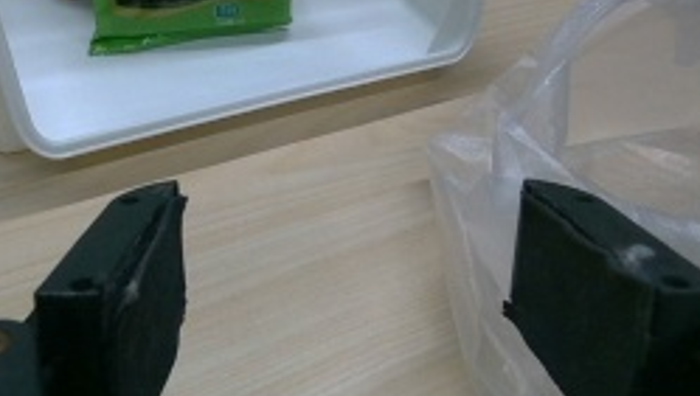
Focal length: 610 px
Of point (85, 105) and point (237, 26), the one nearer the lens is point (85, 105).
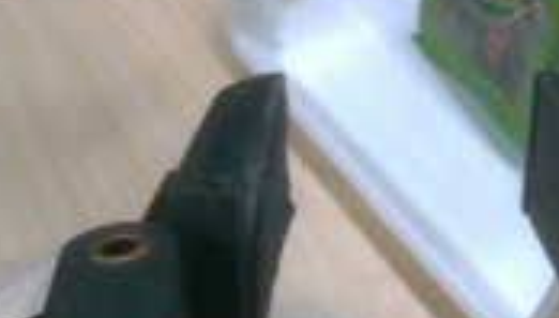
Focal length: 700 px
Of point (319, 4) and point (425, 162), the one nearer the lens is point (425, 162).
